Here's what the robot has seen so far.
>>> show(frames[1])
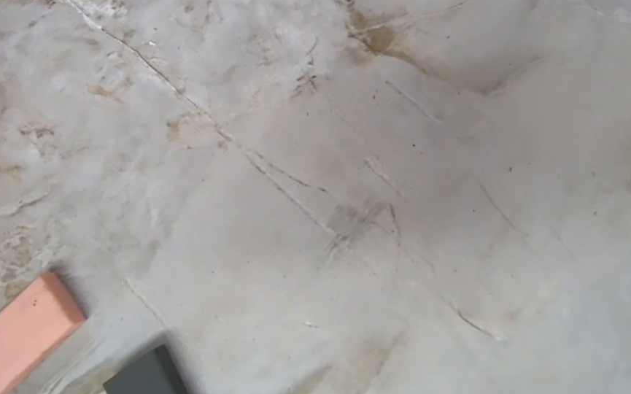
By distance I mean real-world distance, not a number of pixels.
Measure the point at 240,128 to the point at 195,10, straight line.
about 57mm
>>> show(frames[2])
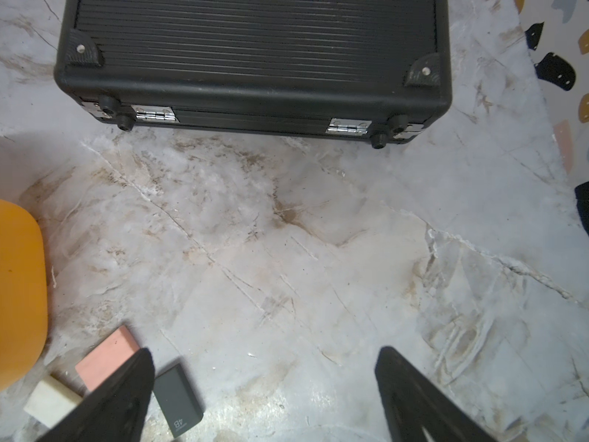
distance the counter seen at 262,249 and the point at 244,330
about 67mm
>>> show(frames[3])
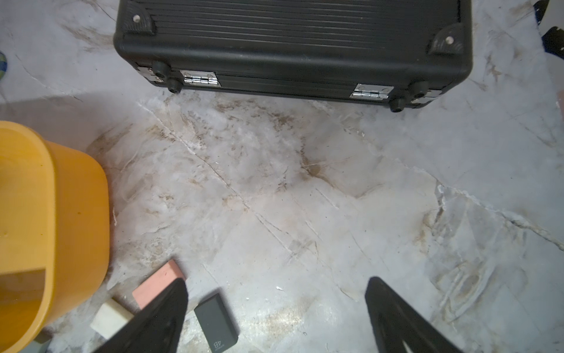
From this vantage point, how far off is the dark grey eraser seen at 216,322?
about 187mm
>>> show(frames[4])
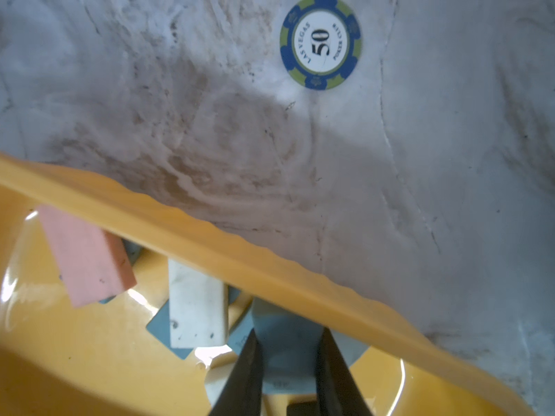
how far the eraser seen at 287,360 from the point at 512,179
about 143mm
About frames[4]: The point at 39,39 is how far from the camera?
about 118mm
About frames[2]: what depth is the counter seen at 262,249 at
about 224mm
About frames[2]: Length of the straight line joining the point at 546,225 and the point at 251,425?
about 314mm
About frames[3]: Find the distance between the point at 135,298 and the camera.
about 190mm
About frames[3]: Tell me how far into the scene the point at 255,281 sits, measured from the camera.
about 201mm
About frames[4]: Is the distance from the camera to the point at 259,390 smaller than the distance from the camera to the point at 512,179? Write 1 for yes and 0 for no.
1
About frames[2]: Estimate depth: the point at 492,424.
about 231mm
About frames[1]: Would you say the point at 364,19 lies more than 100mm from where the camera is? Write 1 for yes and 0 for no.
1
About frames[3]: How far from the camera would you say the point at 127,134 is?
about 215mm
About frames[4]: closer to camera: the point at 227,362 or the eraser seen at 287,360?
the eraser seen at 287,360
